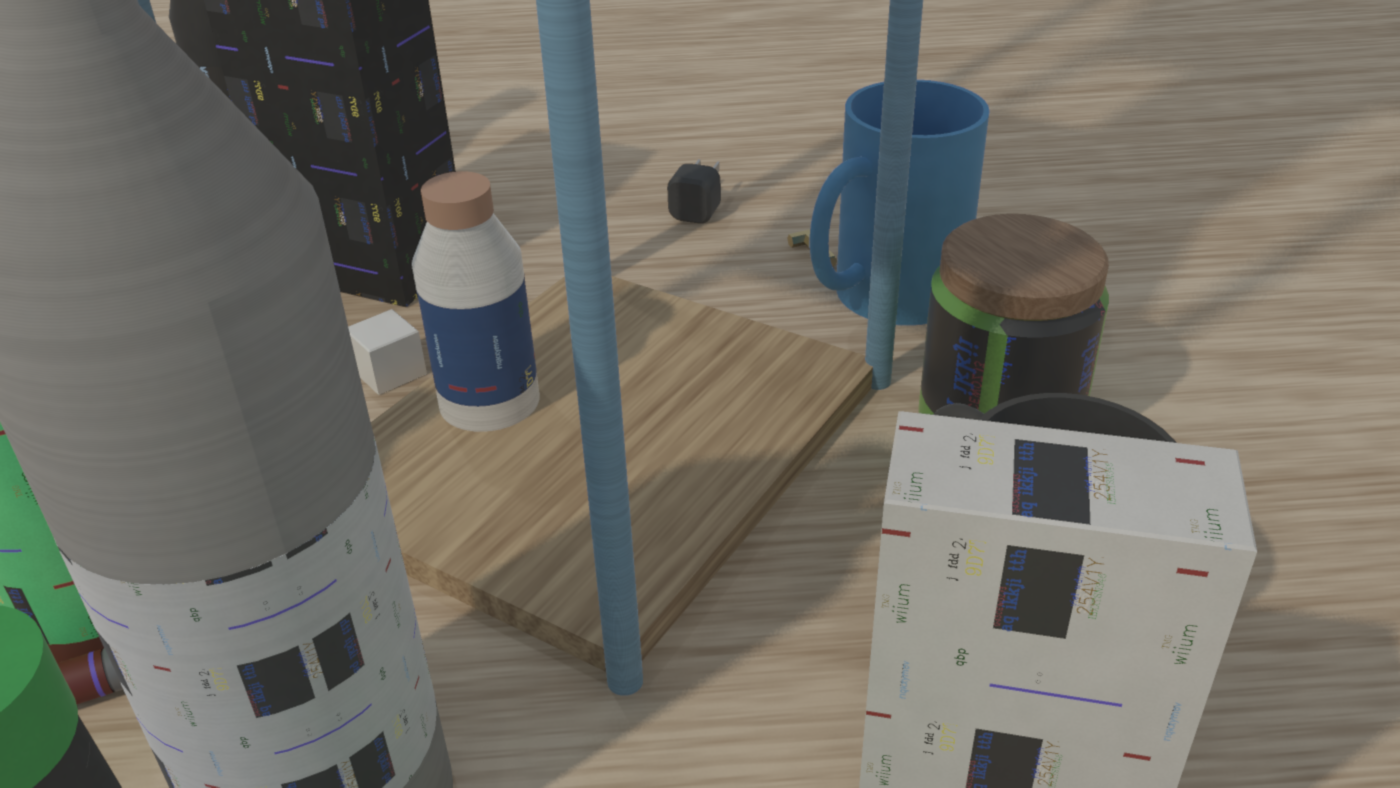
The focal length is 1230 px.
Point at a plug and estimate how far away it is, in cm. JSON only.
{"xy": [694, 192], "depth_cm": 76.1}
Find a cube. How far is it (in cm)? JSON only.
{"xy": [387, 351], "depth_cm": 62.7}
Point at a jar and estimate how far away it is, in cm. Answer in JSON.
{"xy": [1013, 312], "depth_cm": 52.5}
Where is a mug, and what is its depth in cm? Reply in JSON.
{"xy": [929, 193], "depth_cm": 62.9}
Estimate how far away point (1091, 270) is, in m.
0.531
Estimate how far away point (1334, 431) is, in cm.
59.4
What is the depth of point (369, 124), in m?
0.636
